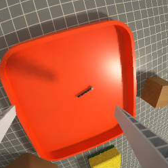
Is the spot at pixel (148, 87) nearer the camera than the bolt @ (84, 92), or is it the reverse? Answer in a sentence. Out of the spot at pixel (148, 87) and the bolt @ (84, 92), closest to the camera is the bolt @ (84, 92).
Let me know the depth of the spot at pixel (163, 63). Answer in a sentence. The camera is separated from the spot at pixel (163, 63) by 24.5 centimetres.
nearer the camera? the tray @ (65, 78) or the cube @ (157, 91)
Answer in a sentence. When the tray @ (65, 78) and the cube @ (157, 91) are compared by distance to the camera, the closer is the tray.
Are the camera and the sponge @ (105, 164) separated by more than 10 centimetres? yep
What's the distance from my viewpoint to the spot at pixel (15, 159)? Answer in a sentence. Measured from the camera, the spot at pixel (15, 159) is 21.1 centimetres away.
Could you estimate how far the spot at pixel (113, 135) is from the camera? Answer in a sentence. By my estimate, the spot at pixel (113, 135) is 24.3 centimetres from the camera.
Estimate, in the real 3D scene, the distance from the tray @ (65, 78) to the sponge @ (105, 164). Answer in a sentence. The estimated distance from the sponge @ (105, 164) to the tray @ (65, 78) is 18.6 centimetres.
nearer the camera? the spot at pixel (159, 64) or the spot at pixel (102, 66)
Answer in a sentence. In the comparison between the spot at pixel (159, 64) and the spot at pixel (102, 66), the closer to the camera is the spot at pixel (102, 66).
